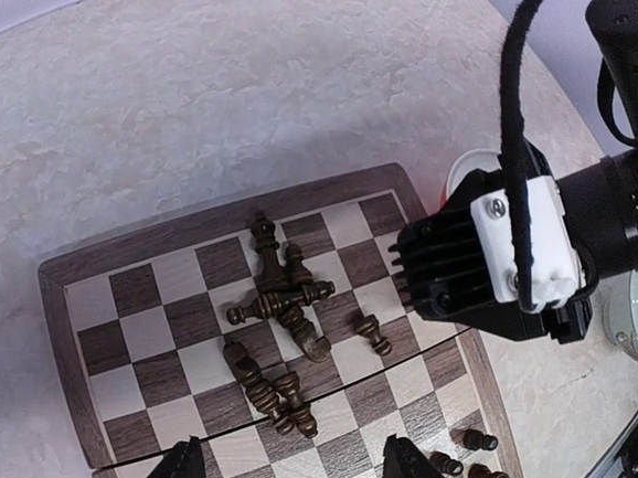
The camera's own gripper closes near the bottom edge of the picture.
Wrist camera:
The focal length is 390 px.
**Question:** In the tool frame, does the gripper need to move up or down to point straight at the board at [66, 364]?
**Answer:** Down.

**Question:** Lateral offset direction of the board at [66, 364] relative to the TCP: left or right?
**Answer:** Left.

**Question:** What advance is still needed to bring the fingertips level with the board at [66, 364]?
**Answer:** 0.107 m.

